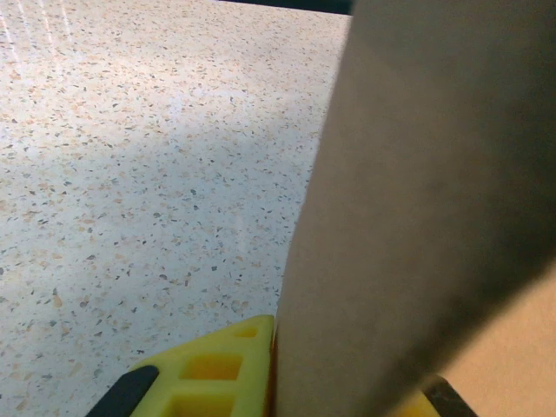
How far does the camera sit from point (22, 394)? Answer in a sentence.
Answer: It's roughly 12.6 centimetres from the lens.
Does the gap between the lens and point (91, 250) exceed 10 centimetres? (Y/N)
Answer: Y.
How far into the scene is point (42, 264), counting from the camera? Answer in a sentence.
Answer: The depth is 15.6 centimetres.
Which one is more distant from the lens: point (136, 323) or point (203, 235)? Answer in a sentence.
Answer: I'd go with point (203, 235).
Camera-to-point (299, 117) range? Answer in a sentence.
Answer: Its depth is about 28.0 centimetres.
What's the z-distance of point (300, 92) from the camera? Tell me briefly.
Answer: Roughly 30.4 centimetres from the viewpoint.
